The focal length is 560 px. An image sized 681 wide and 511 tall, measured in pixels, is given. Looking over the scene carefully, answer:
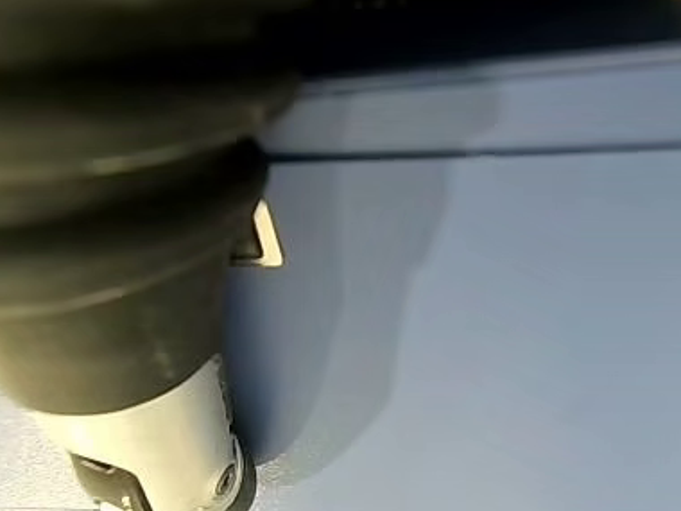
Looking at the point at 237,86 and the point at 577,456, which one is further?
the point at 577,456

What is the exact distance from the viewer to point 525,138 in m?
0.065

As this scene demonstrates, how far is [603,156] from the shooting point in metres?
0.064

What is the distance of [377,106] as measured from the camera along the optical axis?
2.63 inches

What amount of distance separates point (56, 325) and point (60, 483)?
0.225 feet

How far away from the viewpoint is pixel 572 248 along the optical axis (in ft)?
0.225

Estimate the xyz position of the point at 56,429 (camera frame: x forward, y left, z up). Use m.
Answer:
(0.074, 0.039, -0.024)

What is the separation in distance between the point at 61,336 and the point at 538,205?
0.058 meters

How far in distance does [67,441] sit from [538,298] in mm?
67

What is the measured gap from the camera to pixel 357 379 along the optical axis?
86mm

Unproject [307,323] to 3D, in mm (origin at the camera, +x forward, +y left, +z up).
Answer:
(82, 5, -10)

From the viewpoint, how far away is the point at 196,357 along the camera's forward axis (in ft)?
0.255

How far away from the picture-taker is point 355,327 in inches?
3.18

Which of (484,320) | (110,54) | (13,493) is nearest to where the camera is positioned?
(110,54)

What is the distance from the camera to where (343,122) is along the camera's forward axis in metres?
0.068

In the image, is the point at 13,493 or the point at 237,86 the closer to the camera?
the point at 237,86

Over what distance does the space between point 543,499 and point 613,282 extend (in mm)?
42

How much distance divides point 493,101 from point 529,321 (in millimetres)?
28

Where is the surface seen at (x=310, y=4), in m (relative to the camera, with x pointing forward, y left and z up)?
(0.075, 0.004, 0.031)

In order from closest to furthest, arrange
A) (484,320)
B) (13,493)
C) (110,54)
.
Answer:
(110,54) < (484,320) < (13,493)

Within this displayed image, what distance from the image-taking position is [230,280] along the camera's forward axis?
0.261 feet

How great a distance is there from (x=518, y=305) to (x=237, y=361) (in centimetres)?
4.3

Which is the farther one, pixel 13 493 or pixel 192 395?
pixel 13 493
